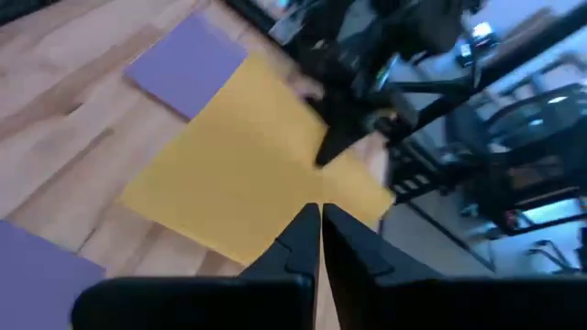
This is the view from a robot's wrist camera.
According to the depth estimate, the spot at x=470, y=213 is 278.7 cm from the camera.
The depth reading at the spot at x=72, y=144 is 40.2 cm.
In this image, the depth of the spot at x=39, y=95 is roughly 40.6 cm.
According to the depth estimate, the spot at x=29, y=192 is 35.3 cm from the camera.
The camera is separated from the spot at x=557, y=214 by 249.1 cm.
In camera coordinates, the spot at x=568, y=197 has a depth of 220.5 cm.
